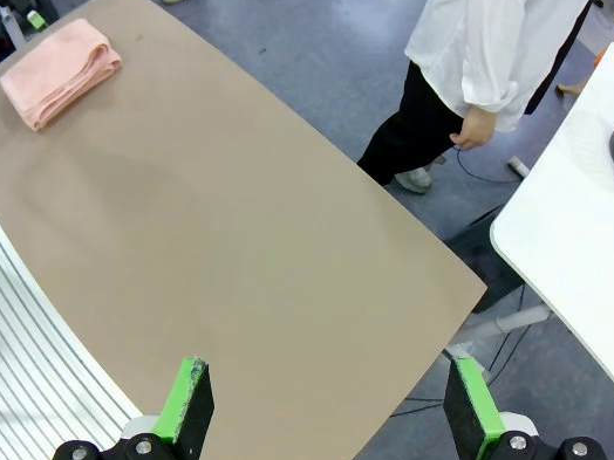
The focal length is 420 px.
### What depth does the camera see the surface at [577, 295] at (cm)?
Approximately 80.7 centimetres.

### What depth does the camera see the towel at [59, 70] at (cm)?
Approximately 76.1 centimetres.

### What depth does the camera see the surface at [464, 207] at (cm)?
Approximately 190.2 centimetres.

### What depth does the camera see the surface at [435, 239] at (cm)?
Approximately 78.7 centimetres.

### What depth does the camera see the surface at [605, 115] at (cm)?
Approximately 103.4 centimetres.

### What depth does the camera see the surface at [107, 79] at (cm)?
Approximately 82.7 centimetres.

